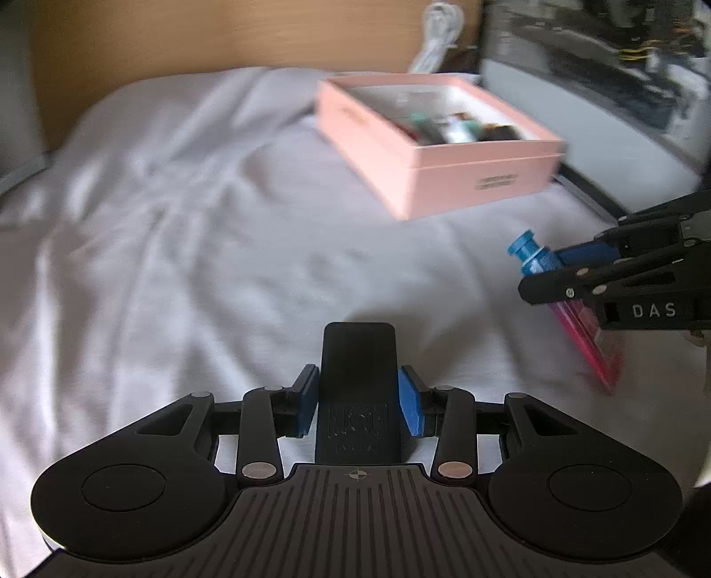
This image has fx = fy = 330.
(1) How far away from the viewer does the flat black case sit in centimeters? Roughly is fine.
Solution: 14 centimeters
(2) What is the true 3D distance from the point at (461, 307) to the point at (89, 211) in centimeters? Roughly is fine.
Solution: 38 centimeters
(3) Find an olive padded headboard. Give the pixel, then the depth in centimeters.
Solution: not in this picture
(4) Which sits in front relative to the camera, the point at (461, 343) or the pink box at (444, 177)?
Solution: the point at (461, 343)
(5) Estimate how far from the lens the point at (396, 221) is. I need it in centimeters. Roughly is fine.
Solution: 27 centimeters
